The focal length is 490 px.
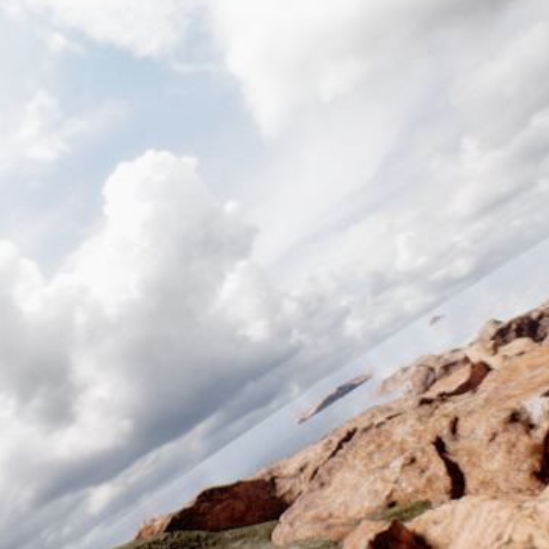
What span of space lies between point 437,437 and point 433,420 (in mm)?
3646

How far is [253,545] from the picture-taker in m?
51.4

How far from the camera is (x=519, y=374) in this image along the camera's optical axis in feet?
193

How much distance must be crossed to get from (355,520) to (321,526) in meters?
3.14

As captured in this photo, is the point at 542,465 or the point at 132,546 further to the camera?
the point at 132,546

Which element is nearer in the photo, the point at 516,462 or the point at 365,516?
the point at 516,462

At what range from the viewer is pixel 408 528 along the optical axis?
36.4 meters

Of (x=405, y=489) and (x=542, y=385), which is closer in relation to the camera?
(x=405, y=489)

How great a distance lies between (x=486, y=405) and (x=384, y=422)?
2380 centimetres

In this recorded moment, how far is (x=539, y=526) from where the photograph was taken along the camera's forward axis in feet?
79.1

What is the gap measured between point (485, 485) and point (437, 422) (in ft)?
43.0

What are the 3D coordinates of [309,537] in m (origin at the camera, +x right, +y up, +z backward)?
(2.84, -23.69, -43.99)

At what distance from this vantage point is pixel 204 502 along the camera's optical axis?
70.9 metres

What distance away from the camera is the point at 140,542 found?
204ft

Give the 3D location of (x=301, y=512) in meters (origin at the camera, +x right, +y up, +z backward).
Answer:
(2.65, -26.40, -54.00)

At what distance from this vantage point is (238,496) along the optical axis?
73.9m

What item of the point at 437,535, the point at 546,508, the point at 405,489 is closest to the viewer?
the point at 546,508

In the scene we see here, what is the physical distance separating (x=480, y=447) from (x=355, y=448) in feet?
91.4

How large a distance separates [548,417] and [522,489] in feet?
21.5

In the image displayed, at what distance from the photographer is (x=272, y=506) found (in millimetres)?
73944

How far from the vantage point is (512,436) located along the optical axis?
43.1m

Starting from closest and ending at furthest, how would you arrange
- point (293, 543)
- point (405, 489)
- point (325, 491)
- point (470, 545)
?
point (470, 545)
point (293, 543)
point (405, 489)
point (325, 491)

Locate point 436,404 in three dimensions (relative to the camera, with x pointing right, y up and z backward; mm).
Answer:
(22519, -18681, -71858)
